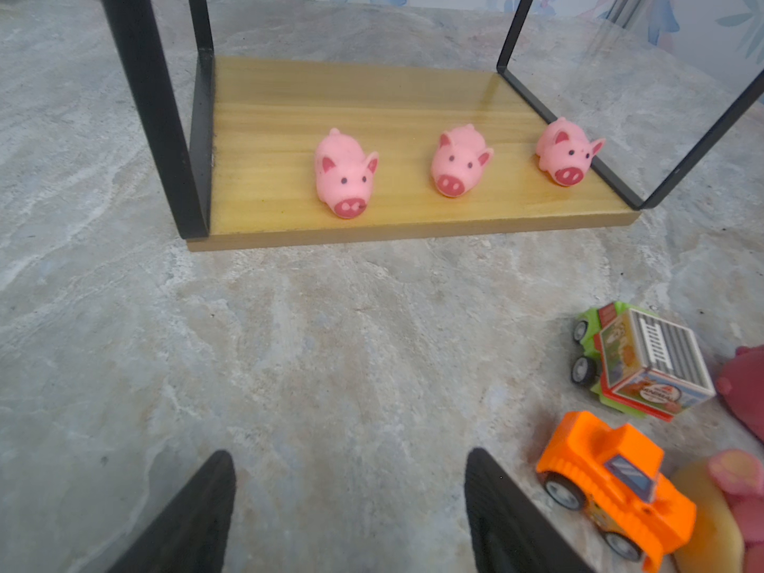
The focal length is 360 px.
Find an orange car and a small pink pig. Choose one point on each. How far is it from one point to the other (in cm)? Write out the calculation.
Orange car: at (599, 466), depth ≈ 12.2 cm
Small pink pig: at (345, 171), depth ≈ 18.4 cm
Gap across the image ≈ 14.0 cm
Depth gap = 18.4 - 12.2 = 6.2 cm
Distance = √(gap across the image² + depth gap²) = √(14.0² + 6.2²) = 15.3 cm
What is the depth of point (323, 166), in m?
0.185
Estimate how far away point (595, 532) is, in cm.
13.0
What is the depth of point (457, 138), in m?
0.215
